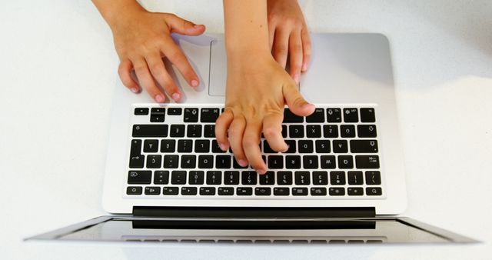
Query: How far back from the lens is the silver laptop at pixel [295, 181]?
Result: 51.9 centimetres
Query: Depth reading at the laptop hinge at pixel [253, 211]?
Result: 51.4 centimetres
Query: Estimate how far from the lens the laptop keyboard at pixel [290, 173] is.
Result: 52.2 centimetres
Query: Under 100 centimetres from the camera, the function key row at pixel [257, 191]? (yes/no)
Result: yes
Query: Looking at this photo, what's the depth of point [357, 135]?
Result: 53.1 centimetres
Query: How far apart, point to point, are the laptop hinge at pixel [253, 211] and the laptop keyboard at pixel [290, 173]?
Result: 5.5 centimetres
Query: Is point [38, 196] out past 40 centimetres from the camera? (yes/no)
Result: yes
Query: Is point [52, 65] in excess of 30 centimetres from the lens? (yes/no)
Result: yes
